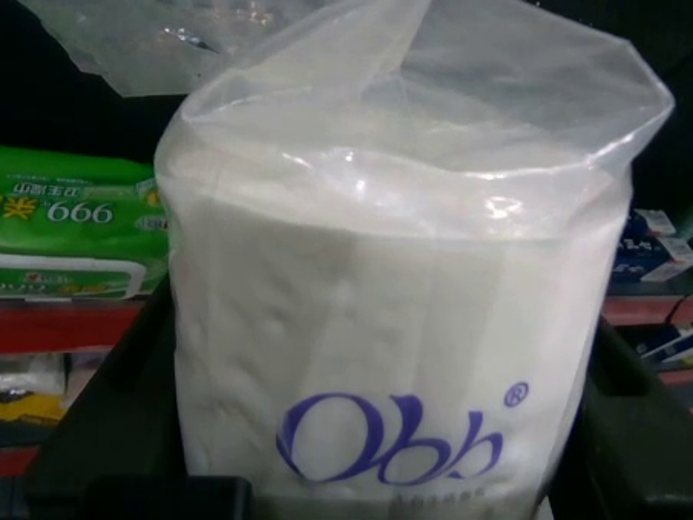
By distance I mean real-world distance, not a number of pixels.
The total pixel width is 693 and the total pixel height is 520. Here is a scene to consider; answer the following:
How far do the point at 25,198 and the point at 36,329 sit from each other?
11.6 cm

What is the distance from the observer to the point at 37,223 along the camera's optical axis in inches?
10.95

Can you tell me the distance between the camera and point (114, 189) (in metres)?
0.308

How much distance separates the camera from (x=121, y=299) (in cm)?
35.8

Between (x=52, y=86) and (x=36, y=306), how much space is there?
0.787ft

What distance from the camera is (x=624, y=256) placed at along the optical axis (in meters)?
0.648

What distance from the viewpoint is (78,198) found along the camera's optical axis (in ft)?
0.970

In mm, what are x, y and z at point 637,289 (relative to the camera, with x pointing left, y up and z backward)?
(-379, -39, -691)

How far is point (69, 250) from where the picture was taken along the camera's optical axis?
28.5cm

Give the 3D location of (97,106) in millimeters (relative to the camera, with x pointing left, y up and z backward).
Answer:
(244, 149, -482)

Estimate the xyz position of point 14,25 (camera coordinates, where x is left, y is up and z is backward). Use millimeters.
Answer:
(302, 214, -444)

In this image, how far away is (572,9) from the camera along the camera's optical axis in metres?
0.635

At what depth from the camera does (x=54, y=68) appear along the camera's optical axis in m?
0.462

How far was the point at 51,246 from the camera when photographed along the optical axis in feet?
0.914
